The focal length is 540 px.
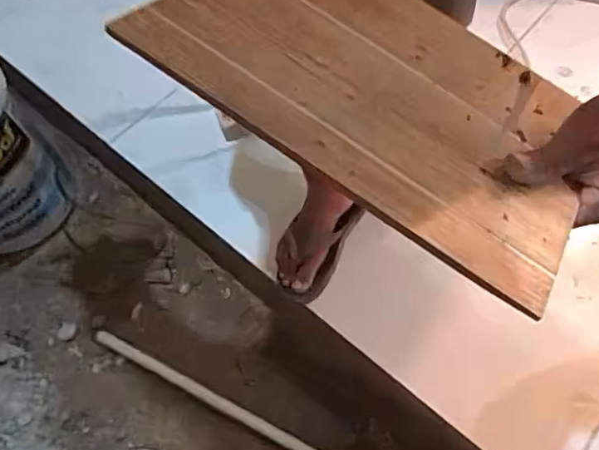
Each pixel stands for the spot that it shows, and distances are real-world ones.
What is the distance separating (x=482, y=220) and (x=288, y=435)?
0.822 m

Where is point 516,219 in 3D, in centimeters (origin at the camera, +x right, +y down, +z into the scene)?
(14.0, -0.4, 33.5)

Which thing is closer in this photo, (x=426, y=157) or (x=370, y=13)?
(x=426, y=157)

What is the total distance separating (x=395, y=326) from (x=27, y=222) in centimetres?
80.5

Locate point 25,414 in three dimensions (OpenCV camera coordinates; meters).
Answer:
(-0.489, 0.340, 1.077)

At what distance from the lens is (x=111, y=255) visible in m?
1.253

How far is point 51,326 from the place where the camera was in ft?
3.864

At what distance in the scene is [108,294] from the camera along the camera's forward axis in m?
1.206

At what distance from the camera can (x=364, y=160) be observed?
33.6 cm

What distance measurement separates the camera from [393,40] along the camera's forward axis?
1.372ft

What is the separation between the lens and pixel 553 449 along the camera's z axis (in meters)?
0.772

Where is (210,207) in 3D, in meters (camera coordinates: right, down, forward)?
(-0.161, -0.034, 1.037)

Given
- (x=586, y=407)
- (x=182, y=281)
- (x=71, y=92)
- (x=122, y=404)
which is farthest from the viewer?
(x=71, y=92)

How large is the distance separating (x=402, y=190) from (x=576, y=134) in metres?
0.147

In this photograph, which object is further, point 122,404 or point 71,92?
point 71,92

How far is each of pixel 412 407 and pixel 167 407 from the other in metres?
0.461

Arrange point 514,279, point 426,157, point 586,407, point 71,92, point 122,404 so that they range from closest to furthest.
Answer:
point 514,279 < point 426,157 < point 586,407 < point 122,404 < point 71,92

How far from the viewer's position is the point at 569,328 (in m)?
0.857

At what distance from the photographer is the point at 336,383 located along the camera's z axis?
1.077 m

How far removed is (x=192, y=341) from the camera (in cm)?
113.8

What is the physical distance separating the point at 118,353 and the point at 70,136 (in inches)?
21.45

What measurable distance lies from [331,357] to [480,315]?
0.313 m

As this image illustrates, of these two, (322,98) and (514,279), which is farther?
(322,98)
